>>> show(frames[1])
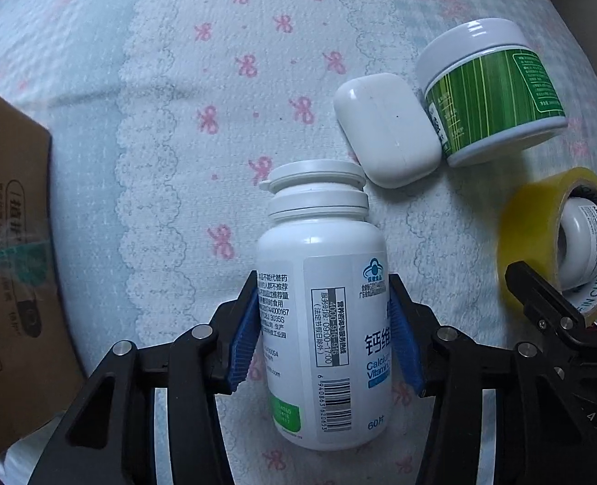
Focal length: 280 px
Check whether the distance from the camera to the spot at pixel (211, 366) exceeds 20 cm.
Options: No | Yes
No
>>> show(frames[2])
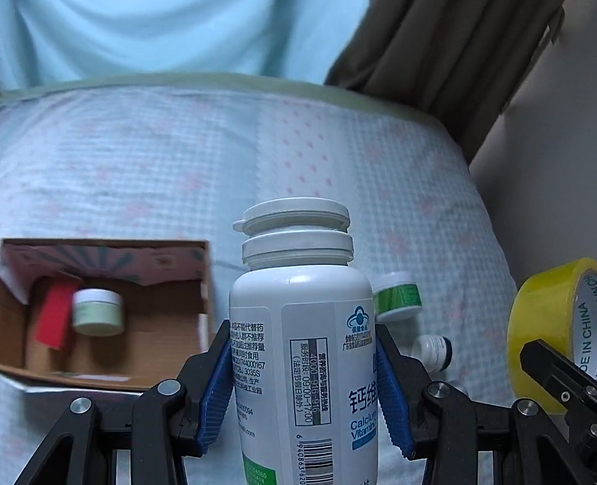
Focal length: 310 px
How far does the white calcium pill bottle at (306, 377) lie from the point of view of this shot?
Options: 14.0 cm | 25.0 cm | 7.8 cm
7.8 cm
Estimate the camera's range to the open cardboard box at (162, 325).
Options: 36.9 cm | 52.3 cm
36.9 cm
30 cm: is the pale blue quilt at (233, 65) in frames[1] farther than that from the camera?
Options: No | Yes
No
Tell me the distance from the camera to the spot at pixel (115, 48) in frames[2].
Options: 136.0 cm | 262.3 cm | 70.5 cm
70.5 cm
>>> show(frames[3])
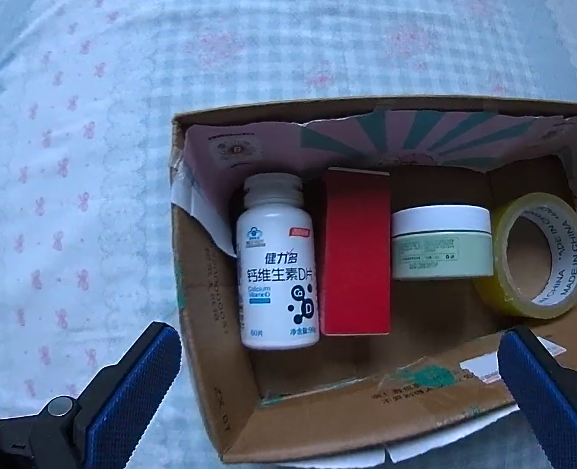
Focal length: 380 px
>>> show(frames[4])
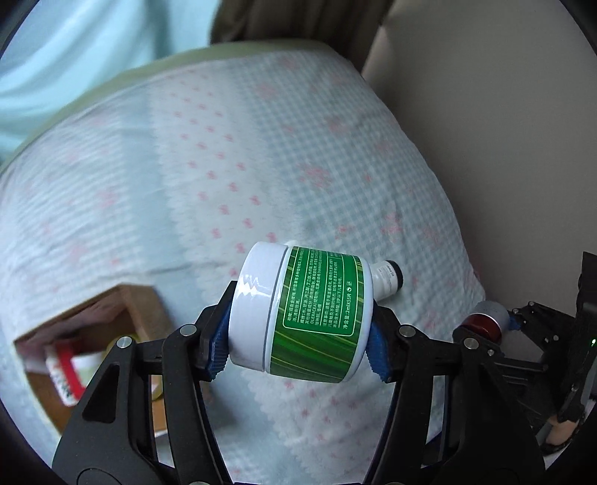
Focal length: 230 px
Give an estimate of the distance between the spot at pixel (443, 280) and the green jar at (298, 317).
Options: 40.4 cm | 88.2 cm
40.4 cm
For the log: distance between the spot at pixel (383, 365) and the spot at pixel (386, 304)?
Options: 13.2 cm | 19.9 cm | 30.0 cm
30.0 cm
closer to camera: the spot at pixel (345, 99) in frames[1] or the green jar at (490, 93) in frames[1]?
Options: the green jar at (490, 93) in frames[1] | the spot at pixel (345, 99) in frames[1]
the green jar at (490, 93) in frames[1]
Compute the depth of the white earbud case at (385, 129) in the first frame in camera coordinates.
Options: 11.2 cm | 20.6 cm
11.2 cm
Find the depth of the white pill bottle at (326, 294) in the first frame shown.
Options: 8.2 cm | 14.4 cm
8.2 cm
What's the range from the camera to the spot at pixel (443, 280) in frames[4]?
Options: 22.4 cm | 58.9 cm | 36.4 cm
36.4 cm
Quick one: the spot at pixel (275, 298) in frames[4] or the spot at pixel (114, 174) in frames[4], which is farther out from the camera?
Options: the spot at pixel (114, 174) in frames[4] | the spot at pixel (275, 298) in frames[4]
the spot at pixel (114, 174) in frames[4]
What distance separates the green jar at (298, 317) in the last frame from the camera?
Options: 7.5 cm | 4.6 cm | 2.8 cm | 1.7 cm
7.5 cm
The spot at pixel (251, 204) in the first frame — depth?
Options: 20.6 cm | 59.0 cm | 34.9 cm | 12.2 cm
12.2 cm
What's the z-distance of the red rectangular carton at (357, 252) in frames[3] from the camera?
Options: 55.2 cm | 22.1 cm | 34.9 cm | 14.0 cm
22.1 cm
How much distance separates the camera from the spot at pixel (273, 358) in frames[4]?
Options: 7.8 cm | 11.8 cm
7.8 cm
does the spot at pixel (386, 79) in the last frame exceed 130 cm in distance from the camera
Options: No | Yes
No
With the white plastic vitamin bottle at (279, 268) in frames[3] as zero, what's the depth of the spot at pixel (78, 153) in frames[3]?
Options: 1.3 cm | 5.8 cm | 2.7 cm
5.8 cm
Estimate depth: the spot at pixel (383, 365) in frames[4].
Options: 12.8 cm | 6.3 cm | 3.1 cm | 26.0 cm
6.3 cm
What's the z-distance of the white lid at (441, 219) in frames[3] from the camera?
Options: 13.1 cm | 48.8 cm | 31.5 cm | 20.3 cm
20.3 cm
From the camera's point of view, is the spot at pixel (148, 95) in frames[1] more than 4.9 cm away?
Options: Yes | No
Yes
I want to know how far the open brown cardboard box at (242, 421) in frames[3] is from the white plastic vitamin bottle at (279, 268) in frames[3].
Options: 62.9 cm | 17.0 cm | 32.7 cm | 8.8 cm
8.8 cm
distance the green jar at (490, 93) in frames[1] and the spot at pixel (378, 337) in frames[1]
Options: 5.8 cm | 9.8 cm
9.8 cm
